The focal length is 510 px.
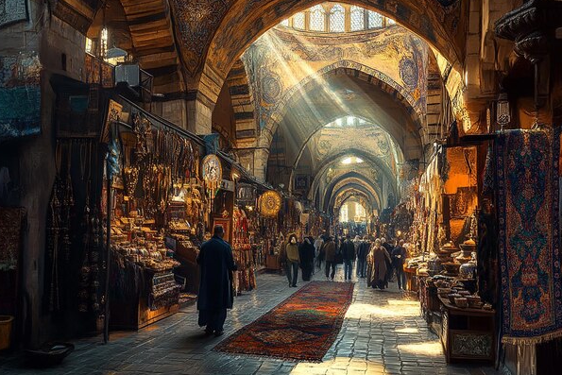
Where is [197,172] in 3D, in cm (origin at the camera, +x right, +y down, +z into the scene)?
(-140, -26, 863)

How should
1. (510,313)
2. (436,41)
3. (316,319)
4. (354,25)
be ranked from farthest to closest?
1. (354,25)
2. (436,41)
3. (316,319)
4. (510,313)

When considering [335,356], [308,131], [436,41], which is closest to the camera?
[335,356]

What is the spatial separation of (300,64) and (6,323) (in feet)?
45.5

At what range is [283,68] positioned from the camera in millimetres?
16912

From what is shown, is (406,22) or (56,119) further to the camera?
(406,22)

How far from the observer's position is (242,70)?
1456 cm

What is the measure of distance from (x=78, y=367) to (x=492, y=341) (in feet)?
12.1

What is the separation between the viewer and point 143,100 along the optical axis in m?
7.02

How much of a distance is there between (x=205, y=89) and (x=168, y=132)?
3160 millimetres

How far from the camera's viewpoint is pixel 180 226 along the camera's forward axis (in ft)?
28.9

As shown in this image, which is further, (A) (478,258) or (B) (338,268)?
(B) (338,268)

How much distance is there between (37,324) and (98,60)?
4.08 metres

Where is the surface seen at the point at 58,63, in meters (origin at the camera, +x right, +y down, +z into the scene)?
(-2.45, -1.36, 5.62)

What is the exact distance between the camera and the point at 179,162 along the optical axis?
7.83m

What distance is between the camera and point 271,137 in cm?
1659

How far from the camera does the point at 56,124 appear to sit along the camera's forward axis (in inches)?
218

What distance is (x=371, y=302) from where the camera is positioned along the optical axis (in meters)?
9.09

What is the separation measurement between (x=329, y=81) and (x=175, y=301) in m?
12.7

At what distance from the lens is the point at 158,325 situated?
653 cm

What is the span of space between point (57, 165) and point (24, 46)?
1276mm

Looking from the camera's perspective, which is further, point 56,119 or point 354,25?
point 354,25

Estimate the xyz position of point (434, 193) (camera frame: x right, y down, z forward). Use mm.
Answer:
(2404, 88, 7962)
